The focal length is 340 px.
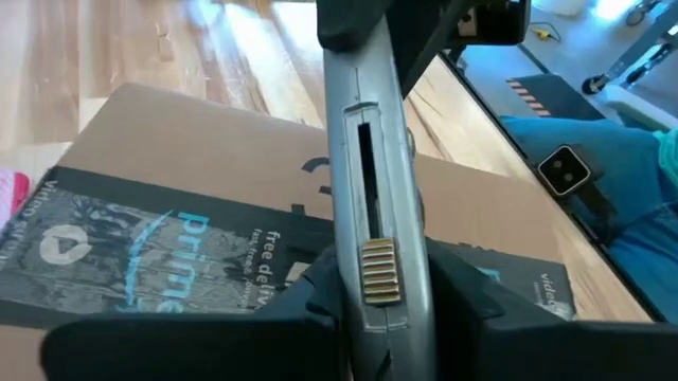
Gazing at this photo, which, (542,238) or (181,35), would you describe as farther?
(181,35)

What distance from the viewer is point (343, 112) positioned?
0.283ft

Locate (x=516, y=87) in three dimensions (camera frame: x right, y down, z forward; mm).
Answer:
(1050, -640, 2049)

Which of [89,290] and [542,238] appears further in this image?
[542,238]

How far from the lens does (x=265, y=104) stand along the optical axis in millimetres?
369

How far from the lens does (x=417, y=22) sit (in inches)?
4.84

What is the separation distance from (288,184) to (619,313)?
33.2 cm

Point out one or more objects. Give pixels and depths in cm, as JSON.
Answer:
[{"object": "black tape strip", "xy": [159, 269], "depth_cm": 14.8}]

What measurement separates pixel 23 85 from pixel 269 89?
0.224m

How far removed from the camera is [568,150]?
36.3 centimetres

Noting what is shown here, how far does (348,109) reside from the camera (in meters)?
0.086

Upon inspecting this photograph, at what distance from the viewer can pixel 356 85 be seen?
87 millimetres

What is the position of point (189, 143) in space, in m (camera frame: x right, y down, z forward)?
(-0.085, -0.028, 0.191)

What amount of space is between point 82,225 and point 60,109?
22.6 cm

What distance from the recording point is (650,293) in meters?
0.352

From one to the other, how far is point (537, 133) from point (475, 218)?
0.313 m

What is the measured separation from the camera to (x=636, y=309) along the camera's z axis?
0.321 meters

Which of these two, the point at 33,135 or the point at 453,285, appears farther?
the point at 33,135
